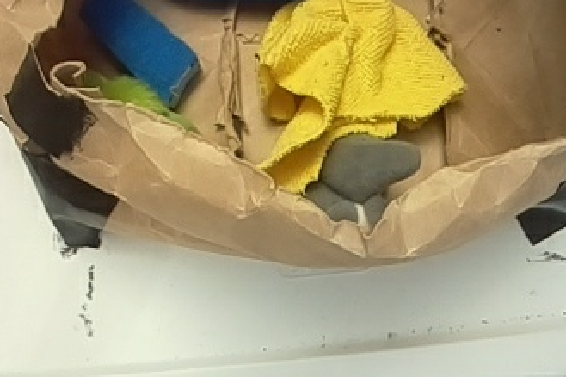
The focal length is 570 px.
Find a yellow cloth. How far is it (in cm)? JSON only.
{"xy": [356, 64], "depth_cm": 25.9}
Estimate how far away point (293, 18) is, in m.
0.25
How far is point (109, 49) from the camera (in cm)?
27.3
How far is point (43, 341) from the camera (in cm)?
28.8
